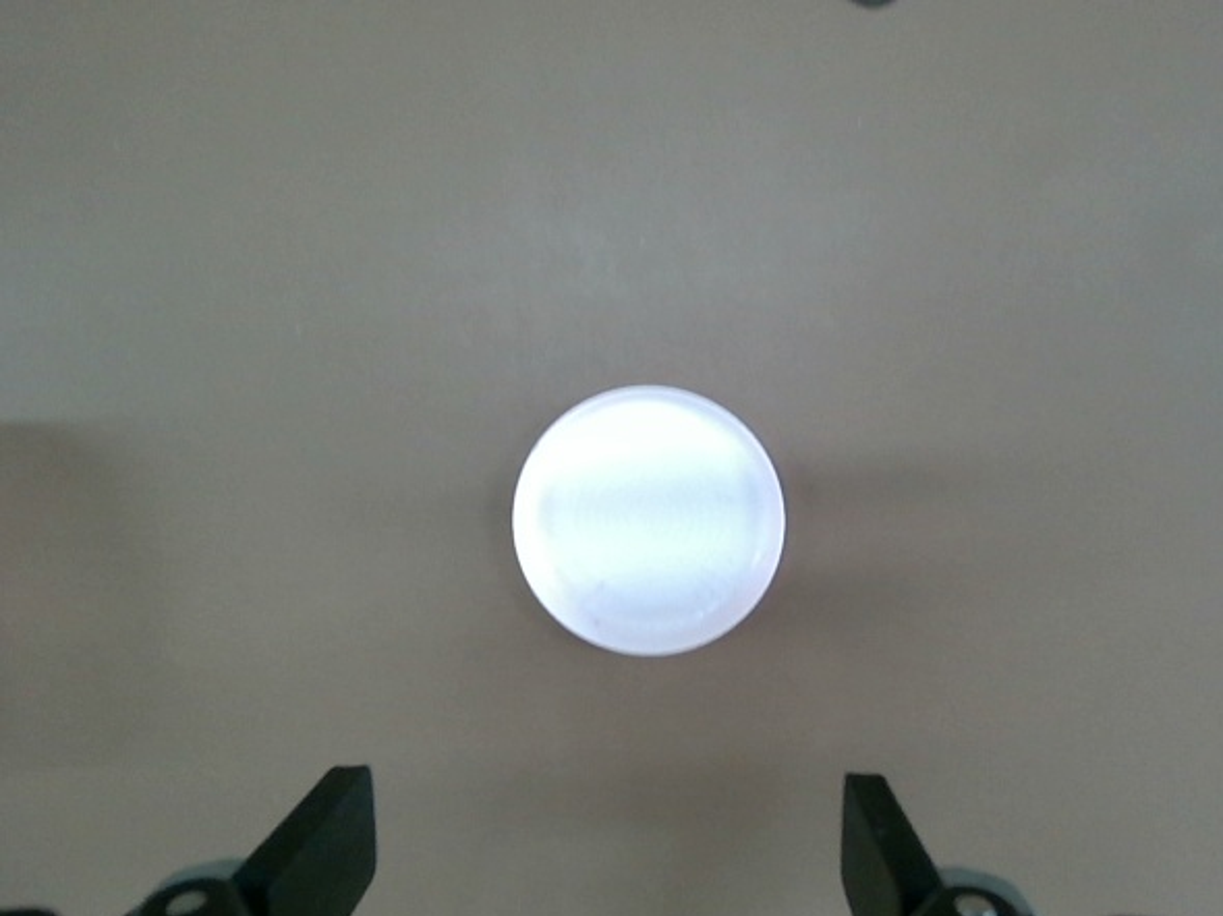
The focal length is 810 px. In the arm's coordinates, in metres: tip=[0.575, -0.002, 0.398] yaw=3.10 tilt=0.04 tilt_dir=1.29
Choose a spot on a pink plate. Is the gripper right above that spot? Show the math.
Pink plate: at (649, 523)
Where the gripper would land: (653, 497)
Offset right in the image ≈ -0.002 m
Offset up in the image ≈ -0.017 m
Image right, in the arm's axes = (cos(yaw), sin(yaw)) = (cos(3.10), sin(3.10)) = (-0.999, 0.042)
Image up, in the arm's axes = (-sin(yaw), cos(yaw)) = (-0.042, -0.999)
Move = offset right × image right + offset up × image up = -0.002 × (-0.999, 0.042) + (-0.017) × (-0.042, -0.999) = (0.003, 0.017) m
Target = tip + move = (0.575, -0.002) + (0.003, 0.017) = (0.578, 0.015) m
Distance to move = √(0.003² + 0.017²) = 0.017 m
Lined up (within 0.02 m)? 0.017 < 0.02, so yes
